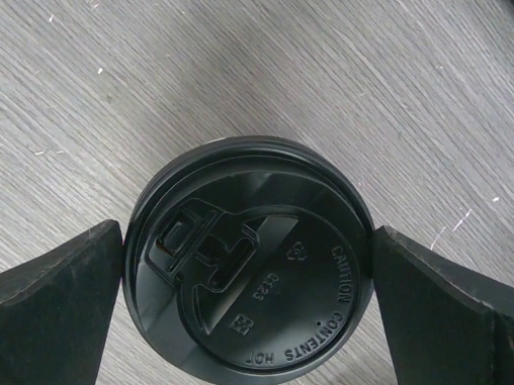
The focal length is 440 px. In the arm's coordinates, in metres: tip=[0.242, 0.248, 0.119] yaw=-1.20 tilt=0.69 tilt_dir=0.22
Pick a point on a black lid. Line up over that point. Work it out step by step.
Black lid: pixel (249, 287)
Spot straight below the gripper: (245, 234)
Error right in the image: about 0.000 m
Error up in the image: about -0.014 m
Image right, in the arm's axes = (cos(yaw), sin(yaw)) = (cos(-1.20), sin(-1.20)) = (0.362, -0.932)
Image up, in the arm's axes = (-sin(yaw), cos(yaw)) = (0.932, 0.362)
Move = error right * image right + error up * image up = 0.000 * (0.362, -0.932) + (-0.014) * (0.932, 0.362) = (-0.013, -0.005) m
Target = tip + move = (0.242, 0.248) + (-0.013, -0.005) = (0.229, 0.243) m
Distance to move = sqrt((-0.013)^2 + (-0.005)^2) = 0.014 m
Lined up to begin with (within 0.02 m)? 0.014 < 0.02, so yes
